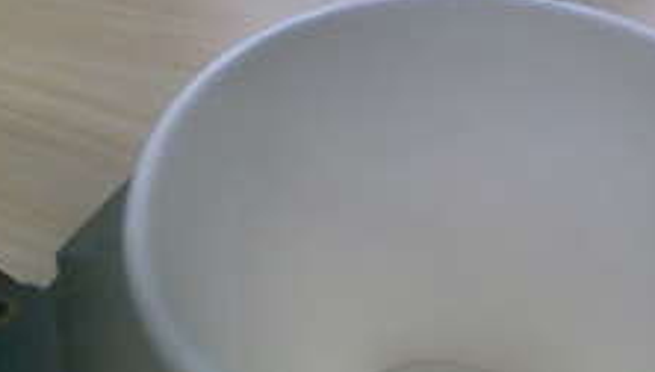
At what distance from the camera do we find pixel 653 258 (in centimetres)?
7.6

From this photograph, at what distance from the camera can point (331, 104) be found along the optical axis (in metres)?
0.084

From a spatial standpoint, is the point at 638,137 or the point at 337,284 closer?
the point at 638,137

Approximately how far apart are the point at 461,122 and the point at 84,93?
200 mm

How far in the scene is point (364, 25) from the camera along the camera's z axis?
8.2cm

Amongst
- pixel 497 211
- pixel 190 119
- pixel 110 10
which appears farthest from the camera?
pixel 110 10

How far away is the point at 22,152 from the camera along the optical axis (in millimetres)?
227

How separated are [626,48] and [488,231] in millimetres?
33

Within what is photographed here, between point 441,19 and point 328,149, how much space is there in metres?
0.023

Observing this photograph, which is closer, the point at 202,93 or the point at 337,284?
the point at 202,93

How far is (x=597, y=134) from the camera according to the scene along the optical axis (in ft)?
0.262

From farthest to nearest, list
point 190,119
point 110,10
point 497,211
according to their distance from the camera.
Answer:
point 110,10 > point 497,211 > point 190,119

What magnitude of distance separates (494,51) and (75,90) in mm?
207

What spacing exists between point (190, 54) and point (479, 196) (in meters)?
0.201

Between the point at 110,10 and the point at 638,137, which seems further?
the point at 110,10

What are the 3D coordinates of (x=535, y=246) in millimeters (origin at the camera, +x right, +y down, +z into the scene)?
(30, 9, 91)

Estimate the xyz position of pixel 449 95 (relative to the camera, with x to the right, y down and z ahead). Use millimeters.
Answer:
(17, -12, 87)

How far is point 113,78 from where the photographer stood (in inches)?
10.16

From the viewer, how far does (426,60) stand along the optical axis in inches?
3.37

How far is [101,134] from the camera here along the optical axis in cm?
23.1

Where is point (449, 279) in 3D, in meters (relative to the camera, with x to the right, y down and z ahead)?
(0.019, 0.014, 0.101)

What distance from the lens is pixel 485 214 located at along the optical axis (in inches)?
3.65
